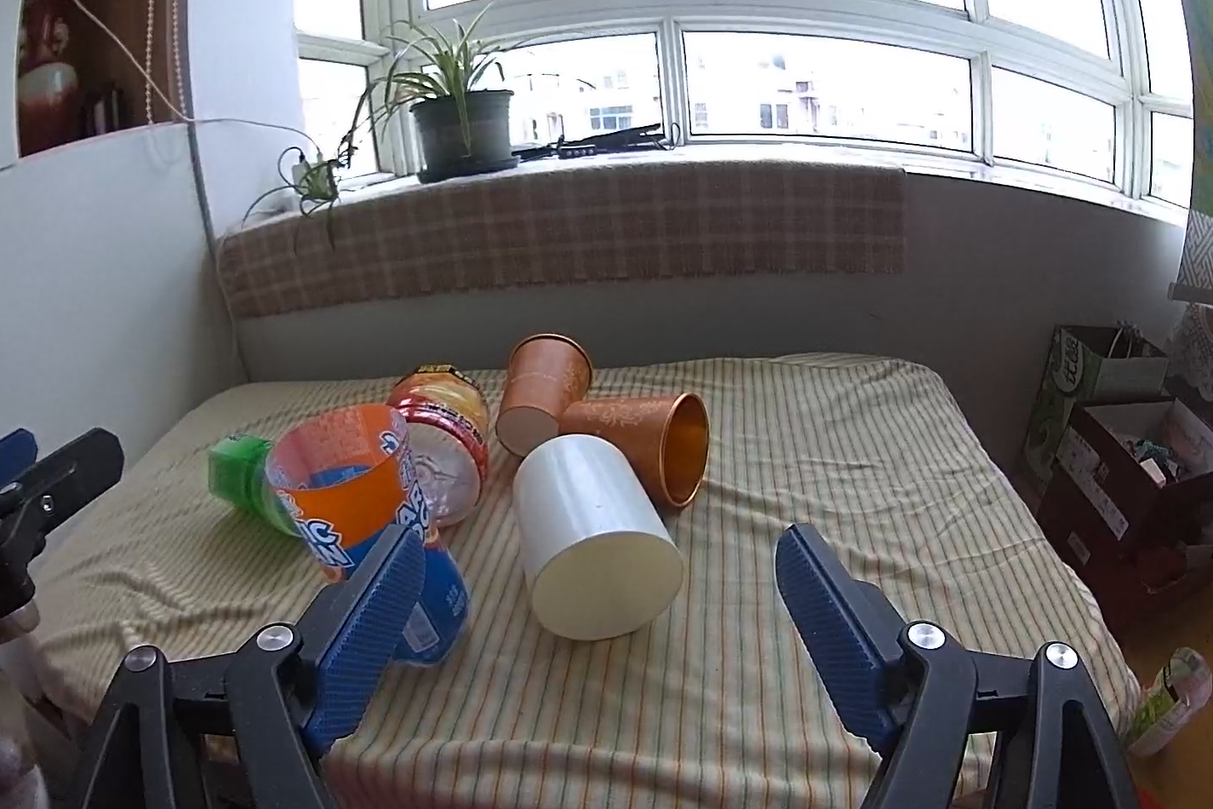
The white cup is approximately 2.7 in in width.
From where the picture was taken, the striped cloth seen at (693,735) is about 7.5 in away.
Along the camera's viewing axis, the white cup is 8.7 in out.
